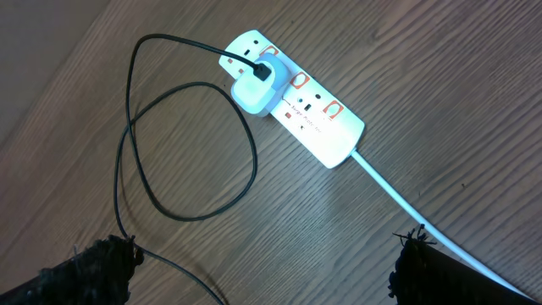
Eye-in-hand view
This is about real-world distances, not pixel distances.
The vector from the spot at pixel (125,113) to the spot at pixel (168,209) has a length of 0.17 meters.
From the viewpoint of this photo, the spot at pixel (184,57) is 0.41 meters away.
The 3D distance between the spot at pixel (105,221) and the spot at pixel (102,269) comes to 0.43 meters.
